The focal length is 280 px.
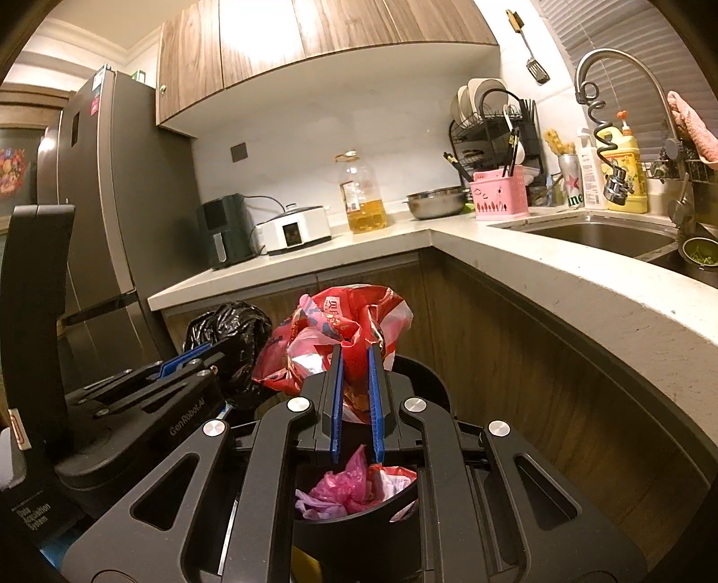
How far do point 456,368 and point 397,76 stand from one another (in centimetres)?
131.7

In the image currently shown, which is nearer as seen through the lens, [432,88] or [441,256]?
[441,256]

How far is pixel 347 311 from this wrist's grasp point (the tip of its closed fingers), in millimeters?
28

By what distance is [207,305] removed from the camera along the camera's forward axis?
0.800 meters

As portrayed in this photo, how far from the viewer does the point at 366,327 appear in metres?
0.136

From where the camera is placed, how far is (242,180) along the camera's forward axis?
1220 mm

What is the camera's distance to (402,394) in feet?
0.285

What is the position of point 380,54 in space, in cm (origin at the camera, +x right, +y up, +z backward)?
(10.0, 93.9, -81.5)

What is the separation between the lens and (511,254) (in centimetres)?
28.6

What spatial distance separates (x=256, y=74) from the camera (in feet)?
2.534

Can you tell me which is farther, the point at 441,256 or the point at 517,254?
the point at 441,256

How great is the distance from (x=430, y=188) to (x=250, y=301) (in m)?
0.954

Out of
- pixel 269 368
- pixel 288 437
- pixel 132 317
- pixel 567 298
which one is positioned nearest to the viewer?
pixel 288 437

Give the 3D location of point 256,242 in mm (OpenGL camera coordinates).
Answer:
(-468, 204, -1226)

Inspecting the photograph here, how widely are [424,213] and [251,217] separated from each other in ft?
2.688

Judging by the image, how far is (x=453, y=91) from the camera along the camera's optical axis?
1.072 m

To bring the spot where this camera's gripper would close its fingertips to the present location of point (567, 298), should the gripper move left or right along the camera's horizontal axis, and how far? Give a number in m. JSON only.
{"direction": "right", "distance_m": 0.184}

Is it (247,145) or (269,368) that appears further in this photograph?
(247,145)

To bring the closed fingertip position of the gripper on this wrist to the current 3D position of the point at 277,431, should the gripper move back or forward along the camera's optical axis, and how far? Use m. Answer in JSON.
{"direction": "back", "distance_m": 0.064}

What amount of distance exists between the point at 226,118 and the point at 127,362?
1192 millimetres

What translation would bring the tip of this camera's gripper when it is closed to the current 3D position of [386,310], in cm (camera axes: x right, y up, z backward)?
(1.6, 2.2, -2.2)

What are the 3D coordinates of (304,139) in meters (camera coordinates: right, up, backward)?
(-0.245, 0.704, -1.172)

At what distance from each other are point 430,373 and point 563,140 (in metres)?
0.947

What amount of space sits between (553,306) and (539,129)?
971mm

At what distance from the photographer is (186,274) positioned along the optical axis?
105.3 centimetres

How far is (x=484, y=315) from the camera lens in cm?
49.3

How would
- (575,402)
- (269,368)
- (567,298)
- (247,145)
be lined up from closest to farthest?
(269,368) < (567,298) < (575,402) < (247,145)
